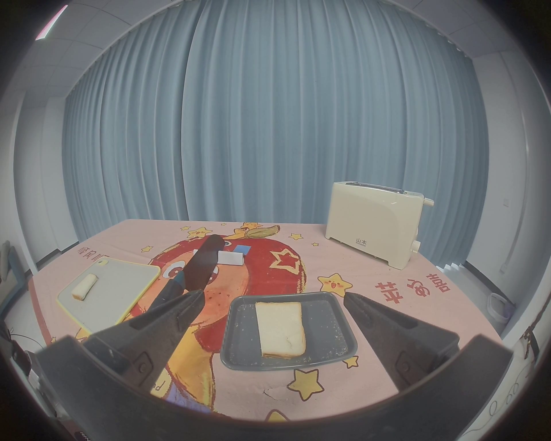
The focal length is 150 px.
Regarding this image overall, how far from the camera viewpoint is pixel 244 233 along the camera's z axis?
447 millimetres

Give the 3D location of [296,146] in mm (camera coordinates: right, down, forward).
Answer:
(131, -457, 857)

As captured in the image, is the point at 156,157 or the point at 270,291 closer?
the point at 270,291

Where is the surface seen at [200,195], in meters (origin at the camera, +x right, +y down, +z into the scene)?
(-0.546, -0.185, 1.014)

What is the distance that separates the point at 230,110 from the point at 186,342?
111.8 cm

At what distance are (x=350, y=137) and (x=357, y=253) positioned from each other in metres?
0.848

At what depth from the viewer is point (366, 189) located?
0.977 ft

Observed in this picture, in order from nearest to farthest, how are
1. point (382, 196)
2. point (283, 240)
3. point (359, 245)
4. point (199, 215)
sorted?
point (382, 196)
point (359, 245)
point (283, 240)
point (199, 215)

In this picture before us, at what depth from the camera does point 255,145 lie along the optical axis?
88.1cm

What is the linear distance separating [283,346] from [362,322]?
0.112 metres

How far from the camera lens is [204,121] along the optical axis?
2.757 ft

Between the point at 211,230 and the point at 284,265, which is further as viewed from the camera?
the point at 211,230

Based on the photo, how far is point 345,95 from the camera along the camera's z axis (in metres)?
0.713

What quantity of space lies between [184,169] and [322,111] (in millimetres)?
985

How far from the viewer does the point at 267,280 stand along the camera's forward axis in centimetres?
25.9

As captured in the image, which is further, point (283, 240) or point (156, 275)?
point (283, 240)

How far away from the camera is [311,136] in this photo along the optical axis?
832 millimetres

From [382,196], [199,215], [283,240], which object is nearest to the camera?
[382,196]

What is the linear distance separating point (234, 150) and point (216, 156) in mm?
132

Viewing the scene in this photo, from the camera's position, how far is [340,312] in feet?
0.578

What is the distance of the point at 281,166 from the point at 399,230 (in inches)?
30.65

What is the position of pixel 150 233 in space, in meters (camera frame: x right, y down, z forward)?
(-0.435, 0.046, 0.426)

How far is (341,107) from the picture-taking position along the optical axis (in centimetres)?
74.7
